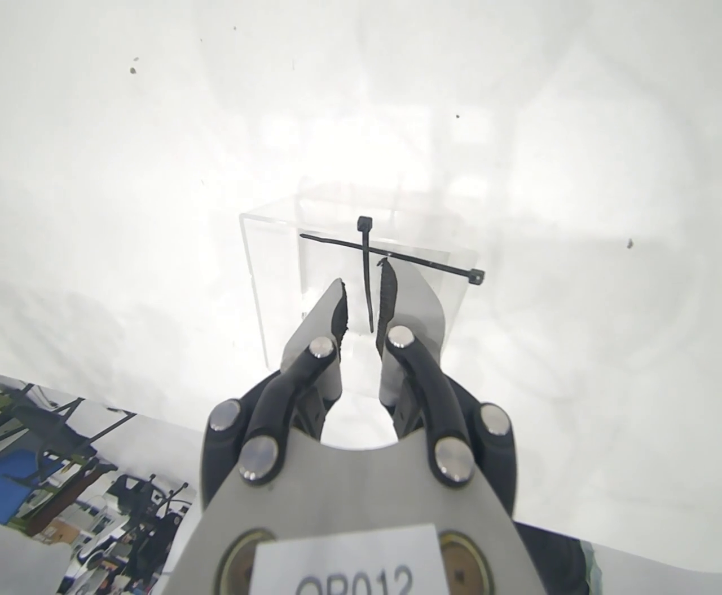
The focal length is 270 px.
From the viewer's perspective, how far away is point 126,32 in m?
0.11

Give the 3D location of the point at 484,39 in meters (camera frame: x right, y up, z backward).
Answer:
(0.042, 0.086, -0.089)

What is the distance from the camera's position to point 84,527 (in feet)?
9.82

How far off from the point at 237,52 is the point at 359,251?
4.03 inches

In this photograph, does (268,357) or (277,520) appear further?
(268,357)

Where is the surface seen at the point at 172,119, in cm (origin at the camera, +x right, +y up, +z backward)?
(-9.9, 8.4, -12.9)

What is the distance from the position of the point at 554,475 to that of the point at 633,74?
0.26 m

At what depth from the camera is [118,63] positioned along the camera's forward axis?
12.1 cm

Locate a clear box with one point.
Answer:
(271, 282)

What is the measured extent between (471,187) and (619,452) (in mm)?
214

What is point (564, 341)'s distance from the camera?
0.467 ft

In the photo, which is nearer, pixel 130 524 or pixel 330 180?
pixel 330 180

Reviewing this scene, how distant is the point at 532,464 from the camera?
0.20m

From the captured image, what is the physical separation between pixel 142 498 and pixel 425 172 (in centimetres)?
522.6

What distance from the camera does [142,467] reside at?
3.15 metres

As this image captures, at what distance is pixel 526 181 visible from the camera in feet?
0.36

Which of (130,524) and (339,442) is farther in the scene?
(130,524)

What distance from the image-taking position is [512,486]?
5.8 cm
